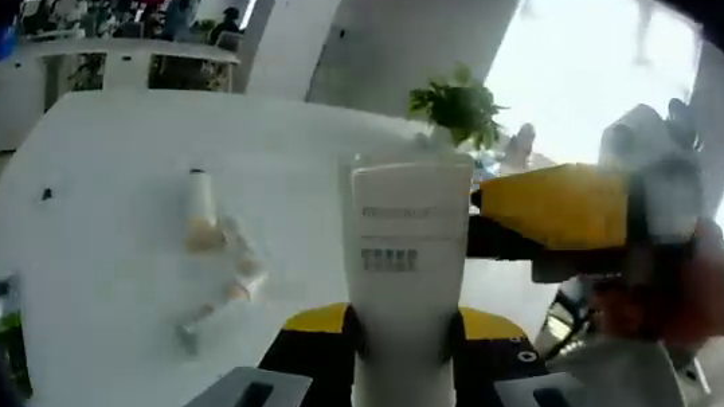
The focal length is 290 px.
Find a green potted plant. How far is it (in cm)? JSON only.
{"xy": [461, 105], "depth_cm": 100.3}
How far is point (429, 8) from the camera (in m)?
2.539
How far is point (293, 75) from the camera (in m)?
2.572
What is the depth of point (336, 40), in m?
3.221
